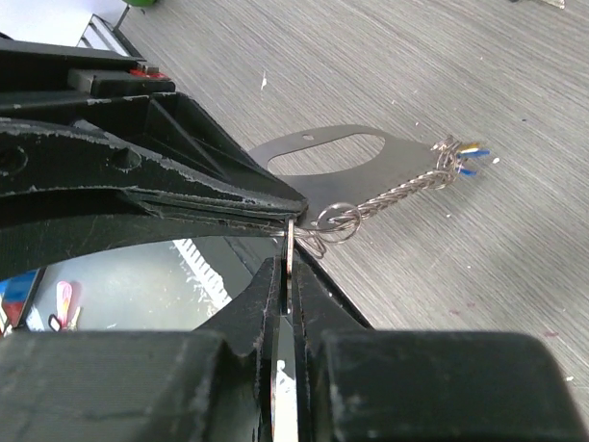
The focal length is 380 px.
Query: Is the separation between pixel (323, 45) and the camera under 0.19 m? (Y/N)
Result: N
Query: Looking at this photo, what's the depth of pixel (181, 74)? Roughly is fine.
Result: Pixel (181, 74) sits about 53 cm away.
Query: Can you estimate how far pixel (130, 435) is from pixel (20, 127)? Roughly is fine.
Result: Best guess: 10 cm.
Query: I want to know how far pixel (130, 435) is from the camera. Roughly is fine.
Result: That's 3 cm.
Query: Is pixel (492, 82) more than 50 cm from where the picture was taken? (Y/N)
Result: N
